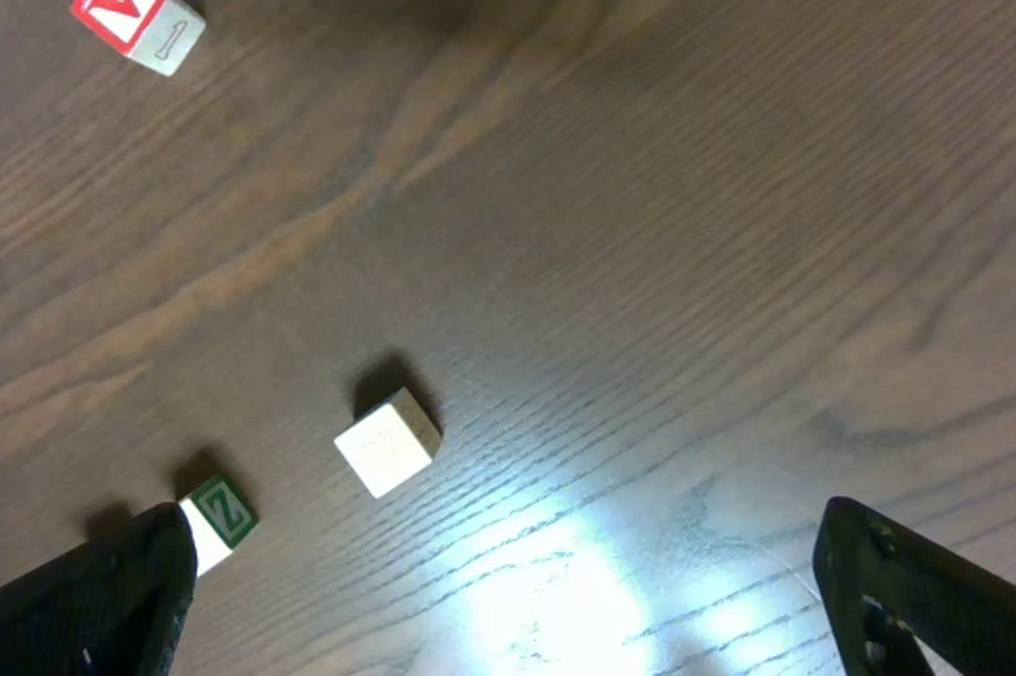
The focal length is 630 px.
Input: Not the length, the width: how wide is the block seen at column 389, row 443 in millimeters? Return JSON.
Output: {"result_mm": 37}
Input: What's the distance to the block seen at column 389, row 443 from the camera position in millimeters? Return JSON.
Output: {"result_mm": 254}
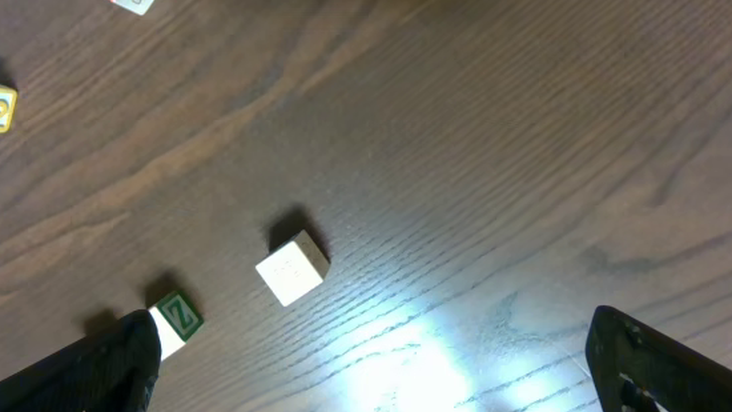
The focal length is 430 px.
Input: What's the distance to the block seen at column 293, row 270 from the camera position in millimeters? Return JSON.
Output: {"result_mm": 254}
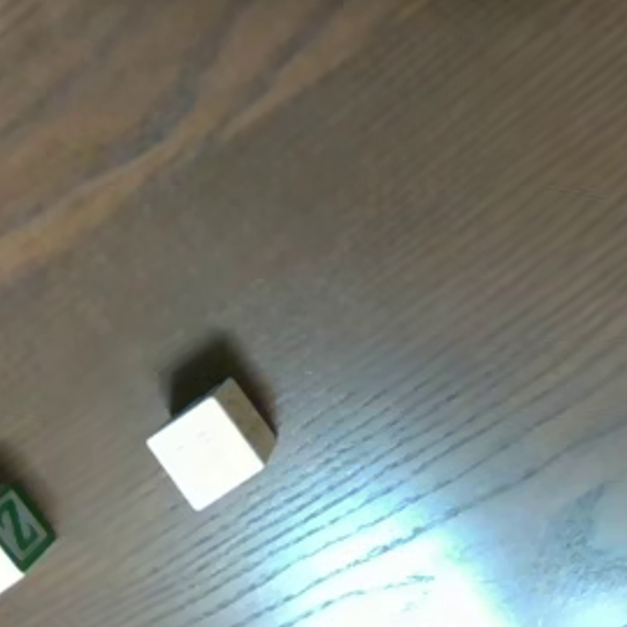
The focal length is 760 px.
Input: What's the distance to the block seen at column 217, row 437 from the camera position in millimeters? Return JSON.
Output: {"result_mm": 254}
